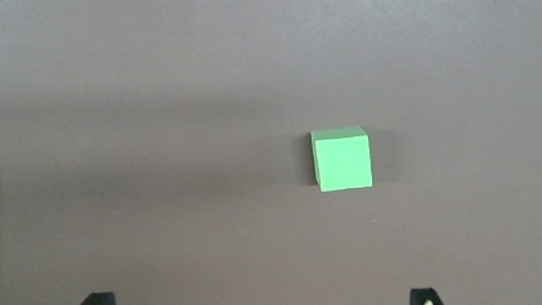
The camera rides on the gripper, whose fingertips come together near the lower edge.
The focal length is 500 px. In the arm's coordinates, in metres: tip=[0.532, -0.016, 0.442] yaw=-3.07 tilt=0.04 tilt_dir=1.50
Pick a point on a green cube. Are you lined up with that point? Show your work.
Green cube: at (341, 148)
Where the gripper would land: (287, 108)
Offset right in the picture ≈ 0.060 m
Offset up in the picture ≈ -0.039 m
Picture right, in the arm's axes = (cos(yaw), sin(yaw)) = (cos(-3.07), sin(-3.07)) = (-0.997, -0.072)
Picture up, in the arm's axes = (-sin(yaw), cos(yaw)) = (0.072, -0.997)
Move = offset right × picture right + offset up × picture up = 0.060 × (-0.997, -0.072) + (-0.039) × (0.072, -0.997) = (-0.063, 0.035) m
New position = tip + move = (0.532, -0.016) + (-0.063, 0.035) = (0.469, 0.019) m
Distance to move = √((-0.063)² + 0.035²) = 0.072 m
Lined up (within 0.02 m)? 0.072 ≥ 0.02, so no
